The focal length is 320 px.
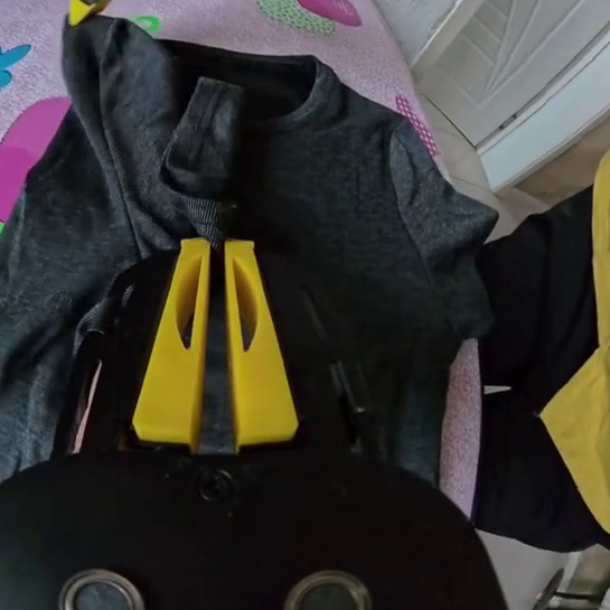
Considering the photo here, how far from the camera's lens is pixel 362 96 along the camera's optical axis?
309 mm

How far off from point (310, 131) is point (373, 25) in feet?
1.218

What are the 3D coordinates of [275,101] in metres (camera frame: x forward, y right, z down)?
(0.264, -0.020, -0.196)

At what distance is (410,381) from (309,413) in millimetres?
209

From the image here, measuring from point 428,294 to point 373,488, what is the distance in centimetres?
24.5

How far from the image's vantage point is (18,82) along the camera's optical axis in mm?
162

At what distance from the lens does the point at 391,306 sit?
0.261 metres

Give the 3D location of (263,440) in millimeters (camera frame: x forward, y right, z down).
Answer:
(68, -8, 30)

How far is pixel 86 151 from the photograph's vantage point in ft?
0.551

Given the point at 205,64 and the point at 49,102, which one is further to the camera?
the point at 205,64

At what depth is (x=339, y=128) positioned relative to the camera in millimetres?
280

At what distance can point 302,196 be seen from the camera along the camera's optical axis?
0.247 meters

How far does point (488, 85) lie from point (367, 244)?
2.062 m

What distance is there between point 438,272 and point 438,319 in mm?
44

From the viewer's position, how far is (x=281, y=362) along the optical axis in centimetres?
8.2

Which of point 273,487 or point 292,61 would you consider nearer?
point 273,487

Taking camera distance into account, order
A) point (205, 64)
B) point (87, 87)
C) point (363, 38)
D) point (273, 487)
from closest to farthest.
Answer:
point (273, 487)
point (87, 87)
point (205, 64)
point (363, 38)

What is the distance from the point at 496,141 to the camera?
1.760 m

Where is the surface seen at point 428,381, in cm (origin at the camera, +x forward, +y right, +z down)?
(26.6, 10.7, 6.7)

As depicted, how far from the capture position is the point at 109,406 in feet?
0.201

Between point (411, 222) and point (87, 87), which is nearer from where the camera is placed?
point (87, 87)

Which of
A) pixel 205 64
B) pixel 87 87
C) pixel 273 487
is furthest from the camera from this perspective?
pixel 205 64

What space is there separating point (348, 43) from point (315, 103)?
205 mm
